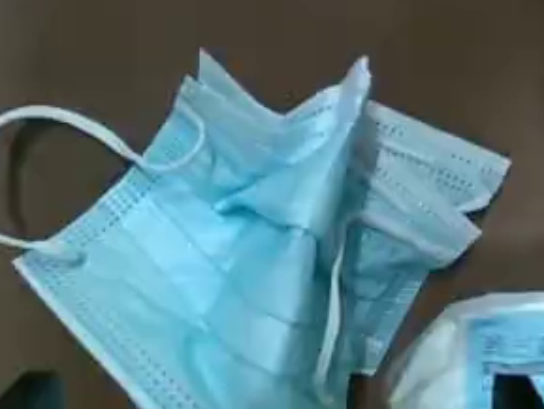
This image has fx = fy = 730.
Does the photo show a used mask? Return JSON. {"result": true}
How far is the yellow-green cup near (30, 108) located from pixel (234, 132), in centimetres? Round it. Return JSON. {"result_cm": null}
